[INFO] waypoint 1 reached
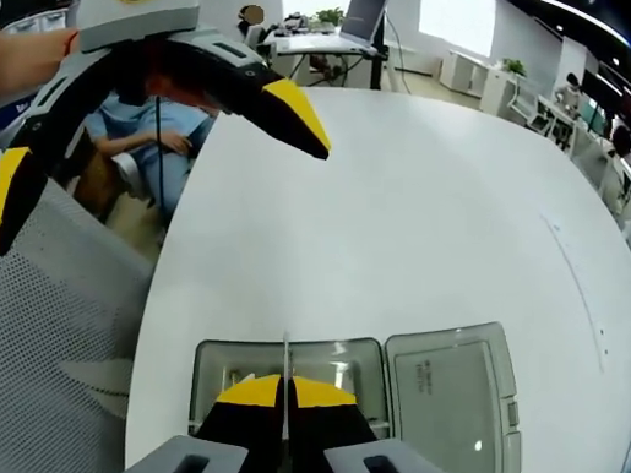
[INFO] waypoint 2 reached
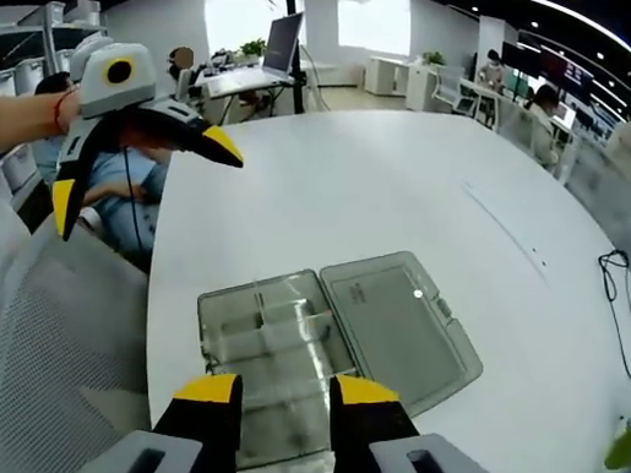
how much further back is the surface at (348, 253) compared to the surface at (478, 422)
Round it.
Subtracting the depth of the surface at (478, 422) from that of the surface at (348, 253) gives 16cm.

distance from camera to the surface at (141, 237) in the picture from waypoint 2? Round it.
The picture puts the surface at (141, 237) in the picture from waypoint 2 at a depth of 78cm.

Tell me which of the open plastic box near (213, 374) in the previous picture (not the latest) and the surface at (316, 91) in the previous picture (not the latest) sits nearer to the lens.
From the camera's viewpoint, the closer of the open plastic box near (213, 374) in the previous picture (not the latest) and the surface at (316, 91) in the previous picture (not the latest) is the open plastic box near (213, 374) in the previous picture (not the latest).

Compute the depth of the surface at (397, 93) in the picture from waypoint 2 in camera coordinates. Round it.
The depth of the surface at (397, 93) in the picture from waypoint 2 is 428cm.

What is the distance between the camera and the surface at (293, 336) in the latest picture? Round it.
From where the picture was taken, the surface at (293, 336) in the latest picture is about 24cm away.

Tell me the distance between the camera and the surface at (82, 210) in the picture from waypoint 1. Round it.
The surface at (82, 210) in the picture from waypoint 1 is at a depth of 16cm.

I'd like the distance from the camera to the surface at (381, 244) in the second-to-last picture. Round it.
By my estimate, the surface at (381, 244) in the second-to-last picture is 26cm from the camera.

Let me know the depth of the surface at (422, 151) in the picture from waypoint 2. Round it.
The surface at (422, 151) in the picture from waypoint 2 sits 58cm from the camera.

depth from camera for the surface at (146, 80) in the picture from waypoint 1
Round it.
By my estimate, the surface at (146, 80) in the picture from waypoint 1 is 14cm from the camera.

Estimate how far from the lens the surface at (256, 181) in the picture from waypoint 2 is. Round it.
The distance from the camera to the surface at (256, 181) in the picture from waypoint 2 is 45cm.

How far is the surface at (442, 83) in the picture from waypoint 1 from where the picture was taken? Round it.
The distance between the camera and the surface at (442, 83) in the picture from waypoint 1 comes out to 367cm.

